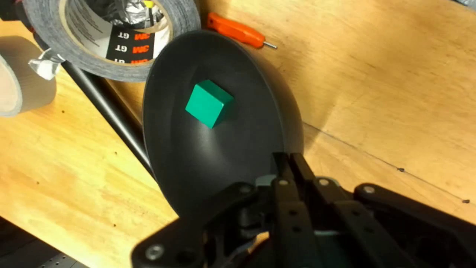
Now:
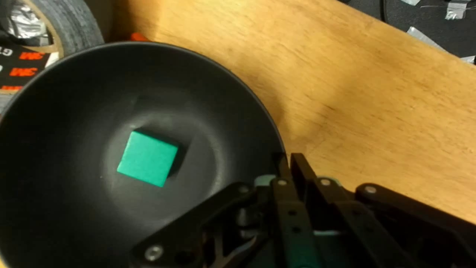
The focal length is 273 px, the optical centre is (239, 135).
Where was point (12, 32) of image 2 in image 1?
[127, 20]
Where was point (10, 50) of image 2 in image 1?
[127, 34]
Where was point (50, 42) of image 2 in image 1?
[151, 24]
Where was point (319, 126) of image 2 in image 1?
[361, 81]
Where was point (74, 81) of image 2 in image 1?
[180, 56]
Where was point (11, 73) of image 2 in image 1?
[133, 51]
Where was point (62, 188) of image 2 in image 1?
[171, 131]
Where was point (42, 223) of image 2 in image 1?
[163, 153]
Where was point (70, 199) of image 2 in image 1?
[176, 138]
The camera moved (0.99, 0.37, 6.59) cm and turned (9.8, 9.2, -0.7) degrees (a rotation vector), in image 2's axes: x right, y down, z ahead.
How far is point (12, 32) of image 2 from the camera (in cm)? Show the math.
Same point in image 1: (127, 20)
Lens distortion: small
Without the rotation = (127, 20) rotated by (-9.8, -9.2, 0.7) degrees = (81, 63)
Disparity in x = 81 - 12 = 69 px
Pixels from centre = 81 - 239 = -158 px
Depth = (focal length * move right - pixels from centre * move ahead) / disparity = (273 * 0.99 - (-158) * 6.59) / 69 = (270.27 - (-1041.22)) / 69 = 1311.49 / 69 = 19.0 cm
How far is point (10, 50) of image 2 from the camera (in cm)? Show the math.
Same point in image 1: (127, 34)
Lens distortion: small
Without the rotation = (127, 34) rotated by (-9.8, -9.2, 0.7) degrees = (80, 77)
Disparity in x = 80 - 10 = 70 px
Pixels from centre = 80 - 239 = -159 px
Depth = (focal length * move right - pixels from centre * move ahead) / disparity = (273 * 0.99 - (-159) * 6.59) / 70 = (270.27 - (-1047.81)) / 70 = 1318.08 / 70 = 18.8 cm
